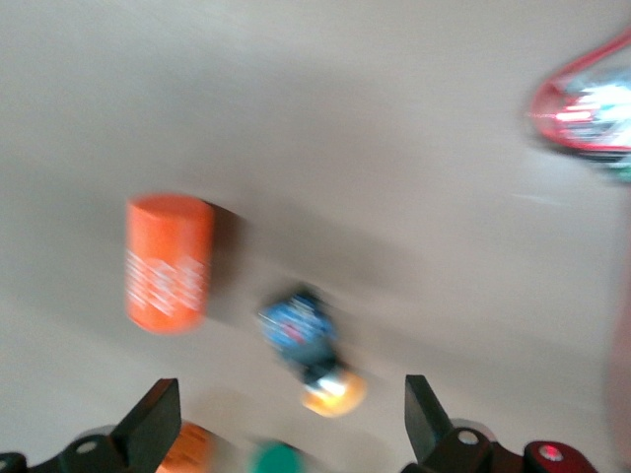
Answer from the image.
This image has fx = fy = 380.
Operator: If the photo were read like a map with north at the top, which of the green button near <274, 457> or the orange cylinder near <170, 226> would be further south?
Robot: The green button.
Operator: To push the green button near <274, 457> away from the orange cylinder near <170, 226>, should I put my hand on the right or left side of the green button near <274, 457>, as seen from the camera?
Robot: Left.
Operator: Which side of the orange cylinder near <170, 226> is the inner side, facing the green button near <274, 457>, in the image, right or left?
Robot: Right.
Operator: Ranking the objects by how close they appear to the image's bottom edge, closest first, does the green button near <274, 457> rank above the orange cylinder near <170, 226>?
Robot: Yes.
